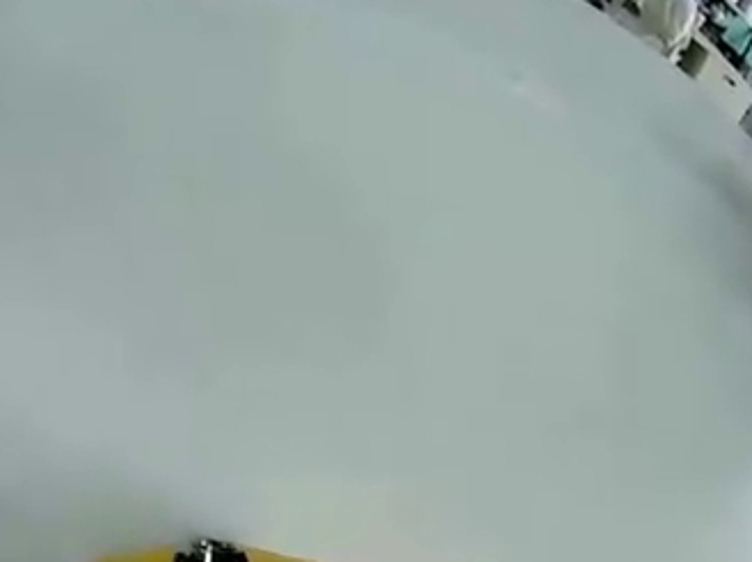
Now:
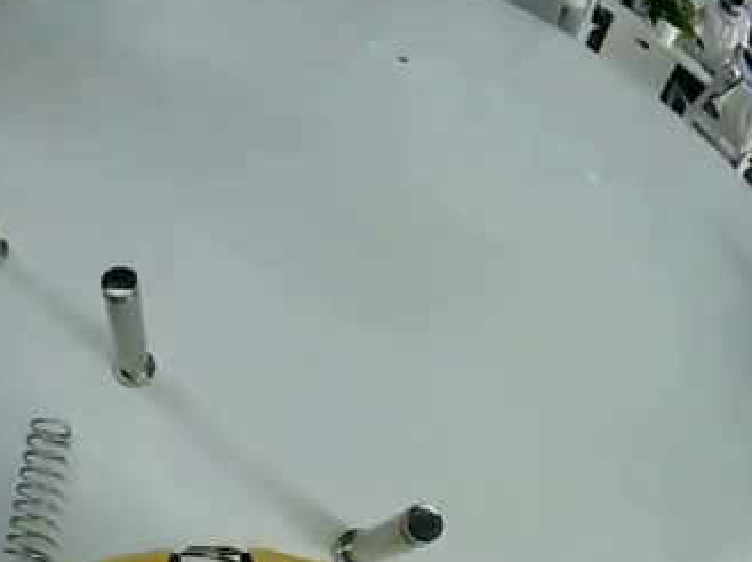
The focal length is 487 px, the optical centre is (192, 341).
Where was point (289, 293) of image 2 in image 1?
[39, 336]
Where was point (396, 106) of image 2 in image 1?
[230, 38]
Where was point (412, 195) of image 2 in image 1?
[238, 148]
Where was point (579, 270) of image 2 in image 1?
[501, 209]
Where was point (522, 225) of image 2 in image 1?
[410, 159]
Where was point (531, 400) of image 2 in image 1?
[432, 432]
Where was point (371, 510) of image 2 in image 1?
out of view
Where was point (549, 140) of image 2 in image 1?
[446, 48]
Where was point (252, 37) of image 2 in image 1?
out of view
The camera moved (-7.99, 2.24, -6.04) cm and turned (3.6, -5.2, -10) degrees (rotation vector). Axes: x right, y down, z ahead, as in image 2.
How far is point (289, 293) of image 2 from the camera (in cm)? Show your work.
Match in image 1: (39, 336)
Lens distortion: small
With the camera's turn undone = (39, 336) rotated by (-3.6, 5.2, 10) degrees = (87, 344)
Parallax in x = 87 - 289 = -202 px
Pixels from centre = 87 - 192 = -105 px
Depth = (focal length * move right - pixels from centre * move ahead) / parallax = (487 * (-7.99) - (-105) * (-6.04)) / (-202) = (-3891.13 - 634.2) / (-202) = -4525.33 / (-202) = 22.4 cm
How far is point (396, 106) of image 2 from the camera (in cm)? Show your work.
Match in image 1: (230, 38)
Lens distortion: too large to triangulate
Depth by eye: about 31.7 cm
